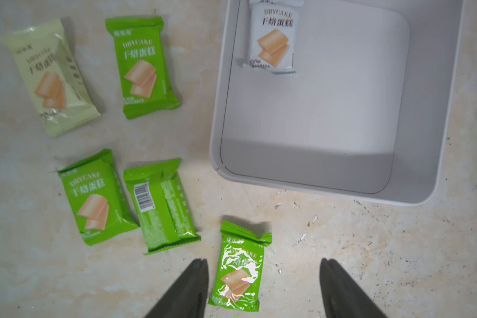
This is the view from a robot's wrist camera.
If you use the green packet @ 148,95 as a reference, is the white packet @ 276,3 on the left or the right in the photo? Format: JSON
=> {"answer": "right"}
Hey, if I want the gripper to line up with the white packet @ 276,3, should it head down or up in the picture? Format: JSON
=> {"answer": "up"}
